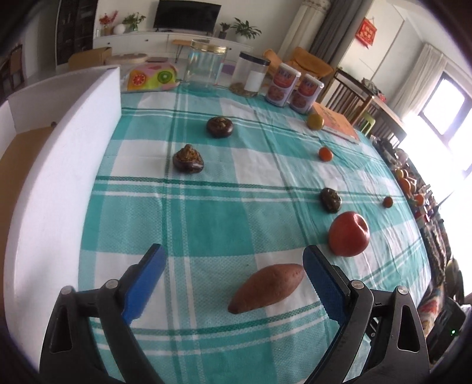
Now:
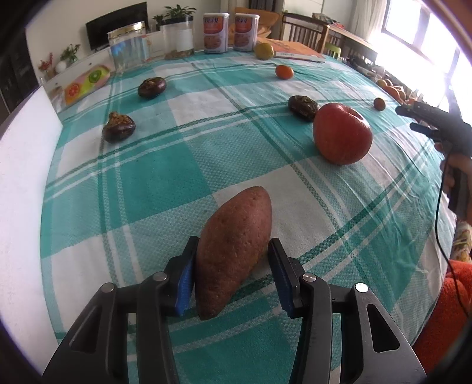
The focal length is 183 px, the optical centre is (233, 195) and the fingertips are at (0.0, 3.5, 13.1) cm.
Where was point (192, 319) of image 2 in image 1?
[221, 333]
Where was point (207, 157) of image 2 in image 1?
[257, 225]
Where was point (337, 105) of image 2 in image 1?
[354, 215]
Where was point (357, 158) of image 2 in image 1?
[351, 255]
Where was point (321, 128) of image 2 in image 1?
[336, 229]
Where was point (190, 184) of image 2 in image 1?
[241, 241]
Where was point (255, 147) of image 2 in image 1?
[289, 225]
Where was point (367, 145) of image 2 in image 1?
[362, 249]
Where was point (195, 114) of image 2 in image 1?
[253, 177]
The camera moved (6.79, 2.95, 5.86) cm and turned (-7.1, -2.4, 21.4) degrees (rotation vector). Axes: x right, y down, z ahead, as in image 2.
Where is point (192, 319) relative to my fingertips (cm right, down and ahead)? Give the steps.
Match in image 1: (221, 333)
Lens distortion: too large to triangulate
Depth ~ 9.8 cm
Right of the camera ~ -2.8 cm
Down from the camera ~ 8.2 cm
Offset = (right, down, depth) - fingertips = (-2.8, 8.2, 9.8) - (0.0, 3.5, 13.1) = (-2.8, 4.7, -3.3) cm
Between the fingers? no
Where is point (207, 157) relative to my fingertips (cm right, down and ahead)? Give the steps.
Match in image 1: (257, 225)
Lens distortion: small
Corrected for the turn = (257, 225) rotated by (7.1, 2.4, -21.4) degrees = (270, 191)
Disparity in x = 270 - 207 = 63 px
Pixels from centre = 270 - 233 = 37 px
Depth = (focal length * move right - pixels from centre * move ahead) / disparity = (183 * 6.79 - 37 * 5.86) / 63 = (1242.57 - 216.82) / 63 = 1025.75 / 63 = 16.3 cm
Right of the camera = (x - centre x) * depth / focal length = (207 - 233) * 16.3 / 183 = -2.3 cm
Down from the camera = (y - centre y) * depth / focal length = (157 - 195) * 16.3 / 183 = -3.4 cm
Offset = (right, down, depth) - fingertips = (-2.3, -3.4, 16.3) - (0.0, 3.5, 13.1) = (-2.3, -6.9, 3.2) cm
Between the fingers? no
